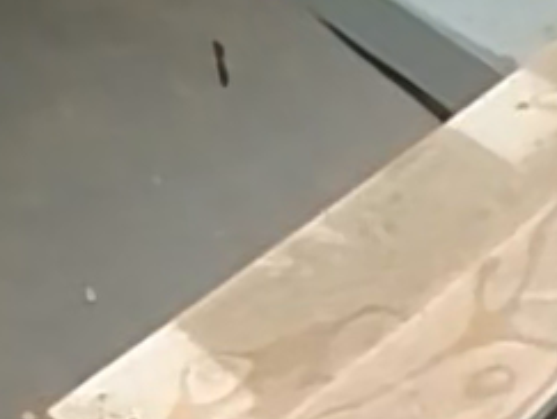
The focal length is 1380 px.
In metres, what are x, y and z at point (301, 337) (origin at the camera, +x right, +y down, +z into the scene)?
(0.012, 0.069, 0.749)

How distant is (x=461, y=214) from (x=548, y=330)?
12.4cm

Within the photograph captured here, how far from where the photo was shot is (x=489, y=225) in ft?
2.759

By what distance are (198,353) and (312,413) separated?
0.071 metres

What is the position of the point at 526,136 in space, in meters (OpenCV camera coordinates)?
(0.163, -0.049, 0.915)

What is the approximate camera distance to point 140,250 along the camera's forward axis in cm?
198.4

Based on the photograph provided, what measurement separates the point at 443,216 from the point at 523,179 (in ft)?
0.226

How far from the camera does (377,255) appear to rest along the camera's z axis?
805mm

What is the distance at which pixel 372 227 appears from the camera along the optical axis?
81.9 centimetres

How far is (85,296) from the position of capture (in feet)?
6.268

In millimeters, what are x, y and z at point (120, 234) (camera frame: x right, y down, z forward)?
(-231, 37, 2005)

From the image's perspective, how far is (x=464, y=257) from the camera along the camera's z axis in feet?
2.648

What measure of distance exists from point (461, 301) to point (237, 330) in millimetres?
127

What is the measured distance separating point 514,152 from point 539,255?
0.380 ft

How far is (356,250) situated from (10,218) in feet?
4.094

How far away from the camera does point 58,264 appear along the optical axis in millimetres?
1937

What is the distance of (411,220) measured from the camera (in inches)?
32.68

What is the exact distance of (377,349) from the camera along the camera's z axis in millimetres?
737
